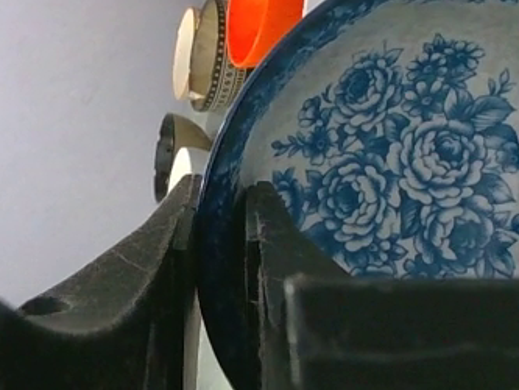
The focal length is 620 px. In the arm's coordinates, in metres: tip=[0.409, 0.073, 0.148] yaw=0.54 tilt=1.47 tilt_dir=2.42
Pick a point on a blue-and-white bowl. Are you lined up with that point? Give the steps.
Blue-and-white bowl: at (483, 111)
Where the gripper would land if lowered vertically: (311, 189)
Offset right in the picture ≈ 0.018 m
Offset up in the picture ≈ 0.020 m
Picture right, in the arm's axes = (cos(yaw), sin(yaw)) = (cos(0.54), sin(0.54)) = (0.858, 0.514)
Picture up, in the arm's axes = (-sin(yaw), cos(yaw)) = (-0.514, 0.858)
Move = offset right × picture right + offset up × picture up = 0.018 × (0.858, 0.514) + 0.020 × (-0.514, 0.858) = (0.005, 0.026) m
Target = tip + move = (0.409, 0.073) + (0.005, 0.026) = (0.414, 0.099) m
Distance to move = √(0.005² + 0.026²) = 0.026 m
Lined up (within 0.02 m)? 0.026 ≥ 0.02, so no
